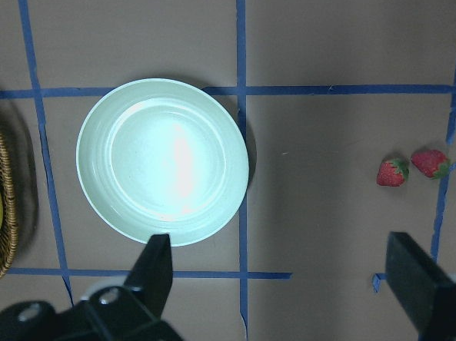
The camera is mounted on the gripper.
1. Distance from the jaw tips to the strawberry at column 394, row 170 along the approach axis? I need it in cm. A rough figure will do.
24 cm
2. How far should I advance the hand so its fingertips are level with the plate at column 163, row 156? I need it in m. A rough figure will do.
0.26 m
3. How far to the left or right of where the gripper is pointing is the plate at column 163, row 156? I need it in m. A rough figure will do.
0.12 m left
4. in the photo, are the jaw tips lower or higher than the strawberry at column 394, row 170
lower
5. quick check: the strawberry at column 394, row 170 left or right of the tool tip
right
